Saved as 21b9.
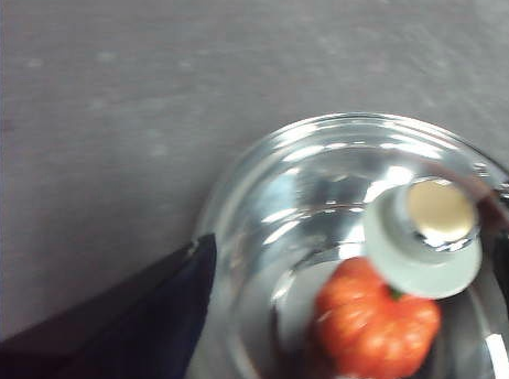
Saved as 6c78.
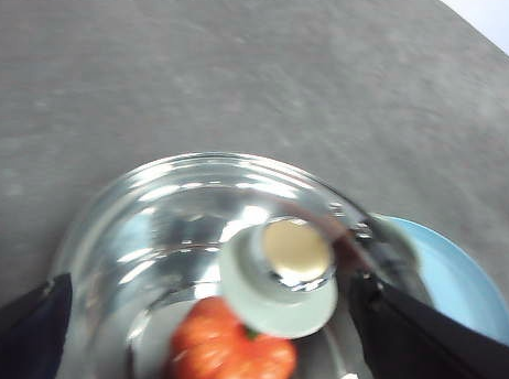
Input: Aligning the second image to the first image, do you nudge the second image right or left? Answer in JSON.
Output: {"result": "right"}
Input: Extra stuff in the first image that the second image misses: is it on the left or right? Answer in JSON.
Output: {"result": "left"}
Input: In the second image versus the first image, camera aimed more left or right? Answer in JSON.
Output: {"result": "right"}
